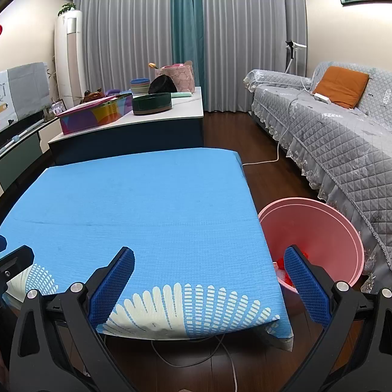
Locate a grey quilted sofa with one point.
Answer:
[374, 144]

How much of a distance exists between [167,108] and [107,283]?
2.023 feet

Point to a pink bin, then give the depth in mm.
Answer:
(314, 238), 398 mm

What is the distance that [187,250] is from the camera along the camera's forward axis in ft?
0.88

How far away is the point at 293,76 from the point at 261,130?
761 mm

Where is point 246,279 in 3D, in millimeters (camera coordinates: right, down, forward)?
(66, 111, 222)

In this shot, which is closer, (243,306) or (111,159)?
(243,306)

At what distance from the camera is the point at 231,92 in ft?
6.71

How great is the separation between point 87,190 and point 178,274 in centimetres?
33.2

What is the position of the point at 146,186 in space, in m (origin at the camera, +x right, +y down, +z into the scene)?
(-0.110, -0.021, 0.405)

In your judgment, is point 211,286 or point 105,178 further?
point 105,178

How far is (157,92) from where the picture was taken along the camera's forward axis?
2.691ft

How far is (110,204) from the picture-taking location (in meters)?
0.37

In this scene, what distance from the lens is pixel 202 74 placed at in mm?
1895

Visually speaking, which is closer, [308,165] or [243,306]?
[243,306]

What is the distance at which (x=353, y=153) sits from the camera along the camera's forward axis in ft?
1.50

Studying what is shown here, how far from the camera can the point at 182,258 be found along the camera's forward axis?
257mm

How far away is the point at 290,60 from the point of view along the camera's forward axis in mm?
1624

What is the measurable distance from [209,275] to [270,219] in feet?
0.73
